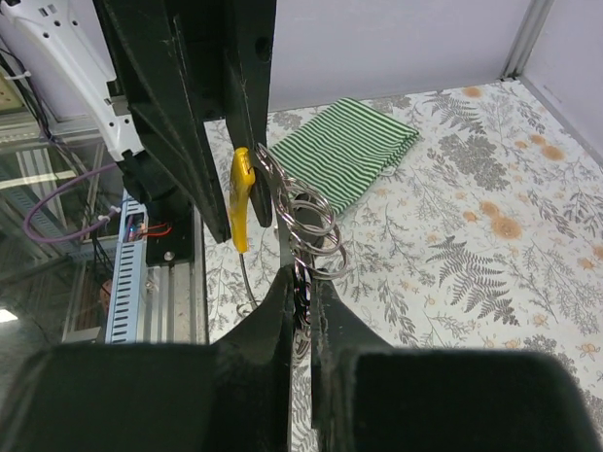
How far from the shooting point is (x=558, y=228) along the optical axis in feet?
1.917

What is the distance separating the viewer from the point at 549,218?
0.597m

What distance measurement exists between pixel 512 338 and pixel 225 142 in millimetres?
572

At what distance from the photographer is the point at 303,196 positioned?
15.3cm

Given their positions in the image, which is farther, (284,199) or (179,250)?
(179,250)

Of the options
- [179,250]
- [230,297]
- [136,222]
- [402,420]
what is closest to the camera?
[402,420]

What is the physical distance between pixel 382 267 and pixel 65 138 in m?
0.669

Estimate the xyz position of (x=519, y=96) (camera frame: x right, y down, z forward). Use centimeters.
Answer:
(46.1, -27.3, 79.0)

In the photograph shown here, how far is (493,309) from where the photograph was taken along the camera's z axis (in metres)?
0.507

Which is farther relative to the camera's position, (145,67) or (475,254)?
(475,254)

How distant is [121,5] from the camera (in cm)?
13.2

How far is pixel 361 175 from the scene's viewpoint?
0.648m

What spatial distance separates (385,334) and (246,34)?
422 mm

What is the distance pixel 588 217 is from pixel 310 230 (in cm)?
64.6

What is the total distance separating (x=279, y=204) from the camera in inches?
5.77

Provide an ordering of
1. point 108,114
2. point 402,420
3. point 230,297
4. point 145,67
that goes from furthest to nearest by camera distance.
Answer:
point 230,297 → point 108,114 → point 145,67 → point 402,420

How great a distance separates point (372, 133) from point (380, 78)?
0.688 feet

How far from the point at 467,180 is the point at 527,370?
0.680 metres

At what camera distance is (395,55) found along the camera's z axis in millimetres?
804

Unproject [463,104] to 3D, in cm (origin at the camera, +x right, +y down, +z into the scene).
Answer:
(33.5, -25.1, 77.9)

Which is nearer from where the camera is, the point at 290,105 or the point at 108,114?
the point at 108,114

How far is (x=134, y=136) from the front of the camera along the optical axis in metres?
0.484

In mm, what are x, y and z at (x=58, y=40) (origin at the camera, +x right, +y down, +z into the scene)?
(-270, -207, 424)
